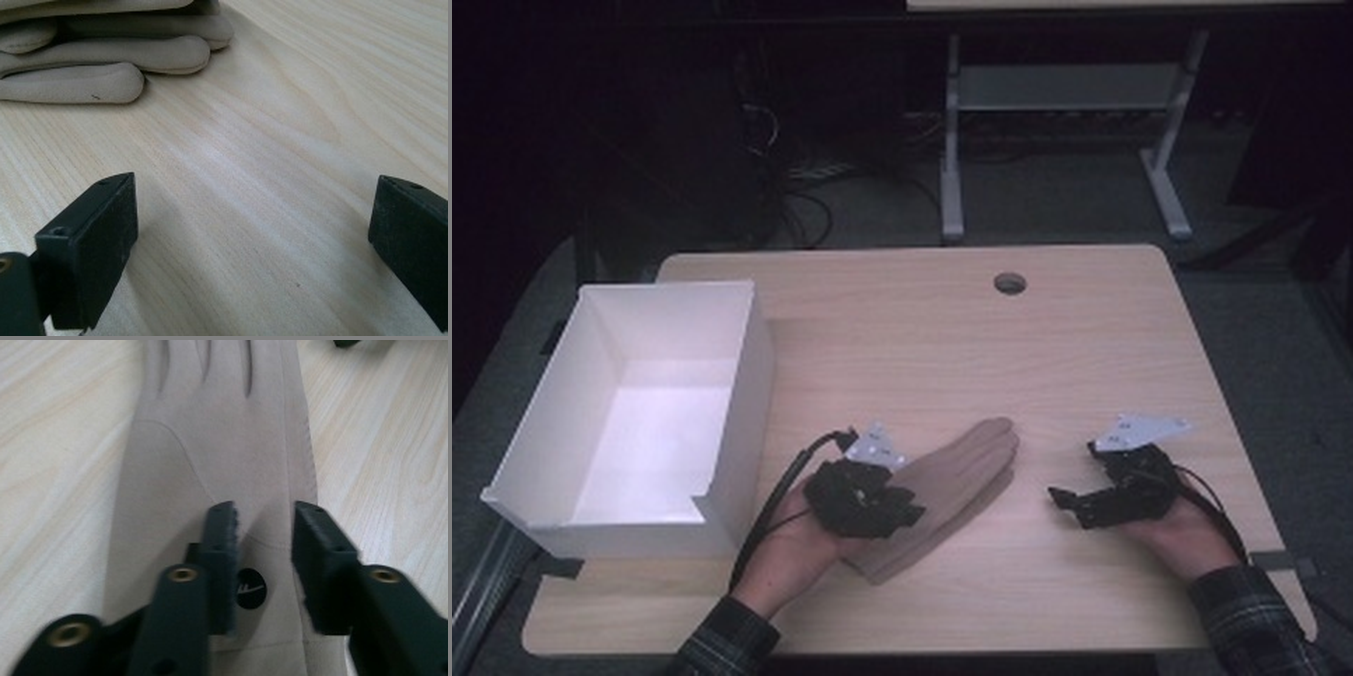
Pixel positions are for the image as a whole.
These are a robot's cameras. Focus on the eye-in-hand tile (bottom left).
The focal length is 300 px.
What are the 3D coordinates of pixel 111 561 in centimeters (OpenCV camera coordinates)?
(-4.7, 2.2, 12.8)

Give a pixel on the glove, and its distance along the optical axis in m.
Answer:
(221,430), 0.168 m

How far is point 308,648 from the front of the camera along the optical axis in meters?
0.12

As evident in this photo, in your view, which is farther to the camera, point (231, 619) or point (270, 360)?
point (270, 360)

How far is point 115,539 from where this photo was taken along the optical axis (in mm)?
132

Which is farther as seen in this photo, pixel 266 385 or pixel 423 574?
pixel 266 385

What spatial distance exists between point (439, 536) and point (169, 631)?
0.544ft

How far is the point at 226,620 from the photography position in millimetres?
81

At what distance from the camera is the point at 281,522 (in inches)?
5.85

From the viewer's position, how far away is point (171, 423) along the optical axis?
6.54 inches

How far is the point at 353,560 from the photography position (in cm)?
7.4

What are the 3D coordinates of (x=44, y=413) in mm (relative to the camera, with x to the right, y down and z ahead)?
(-95, -50, 164)

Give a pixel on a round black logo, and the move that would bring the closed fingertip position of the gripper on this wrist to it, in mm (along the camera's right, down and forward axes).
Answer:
(251, 588), offset (-3, 26, 14)

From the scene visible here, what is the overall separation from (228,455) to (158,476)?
0.04m

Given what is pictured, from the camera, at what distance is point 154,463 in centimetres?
15.4

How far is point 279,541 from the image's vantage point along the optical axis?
143mm

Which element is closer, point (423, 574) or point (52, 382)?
point (423, 574)

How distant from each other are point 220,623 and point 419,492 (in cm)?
15.0

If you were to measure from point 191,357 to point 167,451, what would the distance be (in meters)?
0.07
